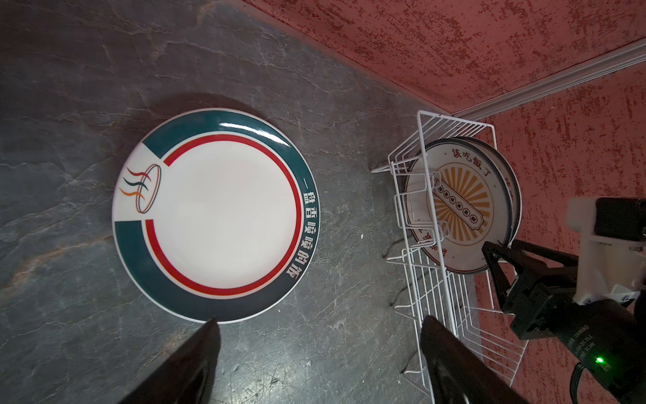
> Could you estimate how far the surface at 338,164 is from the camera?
Its depth is about 361 millimeters.
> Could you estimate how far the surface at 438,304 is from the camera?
Its depth is about 495 millimeters.
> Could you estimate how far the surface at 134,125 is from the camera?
Its depth is about 208 millimeters.
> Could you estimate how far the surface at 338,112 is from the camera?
Its depth is about 372 millimeters.
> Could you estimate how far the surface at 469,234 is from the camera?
Its depth is about 344 millimeters.
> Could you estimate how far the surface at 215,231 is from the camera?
Its depth is about 236 millimeters.
